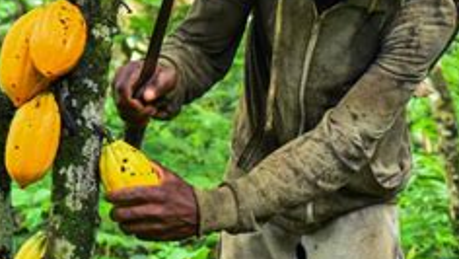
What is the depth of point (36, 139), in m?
1.805
